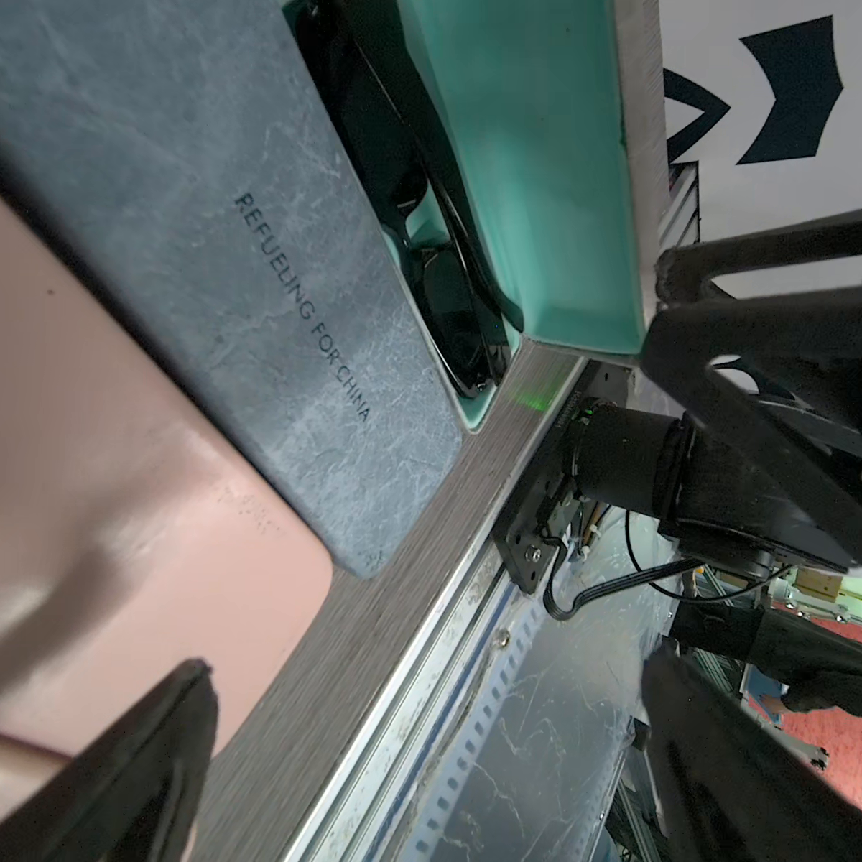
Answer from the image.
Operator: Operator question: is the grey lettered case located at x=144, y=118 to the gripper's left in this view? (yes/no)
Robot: Yes
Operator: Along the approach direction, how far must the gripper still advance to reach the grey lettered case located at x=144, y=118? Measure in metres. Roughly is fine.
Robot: Around 0.04 metres
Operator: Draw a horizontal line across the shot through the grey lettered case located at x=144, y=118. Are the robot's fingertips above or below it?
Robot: Below
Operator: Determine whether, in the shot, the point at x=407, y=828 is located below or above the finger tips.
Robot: Below
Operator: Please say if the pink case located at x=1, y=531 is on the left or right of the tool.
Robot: Left
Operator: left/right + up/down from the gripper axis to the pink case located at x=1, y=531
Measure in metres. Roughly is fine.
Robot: 0.08 metres to the left; 0.03 metres up
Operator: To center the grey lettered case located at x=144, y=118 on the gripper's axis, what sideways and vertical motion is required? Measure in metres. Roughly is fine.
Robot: 0.05 metres to the left; 0.09 metres up
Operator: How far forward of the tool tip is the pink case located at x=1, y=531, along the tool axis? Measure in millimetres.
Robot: Around 6 millimetres
